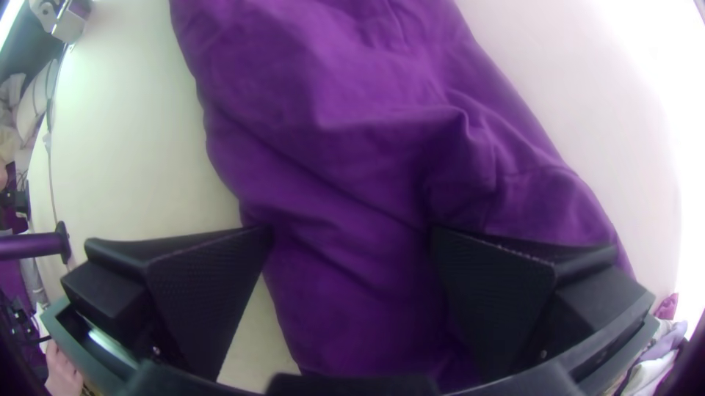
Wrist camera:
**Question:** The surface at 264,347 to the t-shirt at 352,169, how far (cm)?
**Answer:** roughly 11.7 centimetres

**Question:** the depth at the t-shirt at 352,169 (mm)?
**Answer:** The camera is 89 millimetres from the t-shirt at 352,169.

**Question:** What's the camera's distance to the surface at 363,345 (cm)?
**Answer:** I'd say 8.9 centimetres.

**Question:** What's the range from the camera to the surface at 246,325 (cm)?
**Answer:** It's roughly 11.2 centimetres from the lens.

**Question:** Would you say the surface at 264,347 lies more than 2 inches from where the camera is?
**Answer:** Yes.

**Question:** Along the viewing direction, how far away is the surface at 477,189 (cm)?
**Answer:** 8.4 centimetres.

